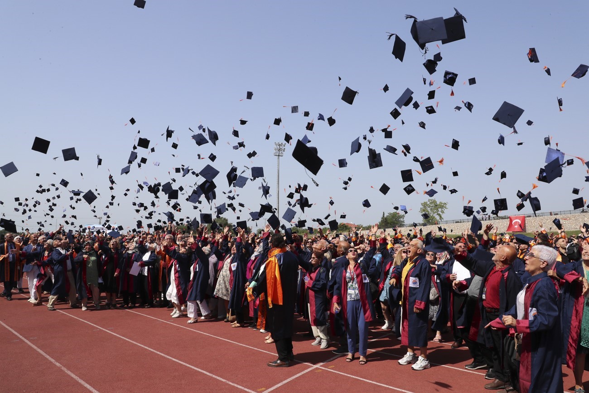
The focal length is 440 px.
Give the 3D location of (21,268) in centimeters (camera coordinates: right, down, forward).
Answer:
(-956, 251, 1536)

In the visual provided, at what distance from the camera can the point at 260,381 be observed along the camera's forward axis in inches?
241

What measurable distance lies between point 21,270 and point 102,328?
7874mm

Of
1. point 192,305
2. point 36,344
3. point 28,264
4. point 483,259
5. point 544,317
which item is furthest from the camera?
point 28,264

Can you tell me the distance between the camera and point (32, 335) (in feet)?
29.4

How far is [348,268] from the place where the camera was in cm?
723

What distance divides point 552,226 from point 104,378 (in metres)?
36.2

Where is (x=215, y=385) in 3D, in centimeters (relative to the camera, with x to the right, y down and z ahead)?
(-108, 258, 600)

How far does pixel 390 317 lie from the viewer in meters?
9.95

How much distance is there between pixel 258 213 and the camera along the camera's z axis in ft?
42.3

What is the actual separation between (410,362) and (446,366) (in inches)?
21.1

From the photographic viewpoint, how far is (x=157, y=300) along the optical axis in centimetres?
1361

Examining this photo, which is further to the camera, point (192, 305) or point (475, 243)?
point (192, 305)

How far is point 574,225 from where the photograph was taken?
1475 inches

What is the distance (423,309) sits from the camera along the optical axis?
21.1ft

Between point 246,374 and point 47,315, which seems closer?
point 246,374

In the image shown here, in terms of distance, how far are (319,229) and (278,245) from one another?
5.60 m

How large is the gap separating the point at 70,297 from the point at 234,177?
5.93m

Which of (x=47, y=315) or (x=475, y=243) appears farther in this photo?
(x=47, y=315)

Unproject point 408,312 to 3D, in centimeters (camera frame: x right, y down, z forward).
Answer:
(173, 176, 668)

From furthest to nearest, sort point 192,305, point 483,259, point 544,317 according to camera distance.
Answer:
point 192,305, point 483,259, point 544,317

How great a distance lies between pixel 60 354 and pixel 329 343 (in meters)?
4.73

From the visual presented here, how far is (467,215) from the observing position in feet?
52.4
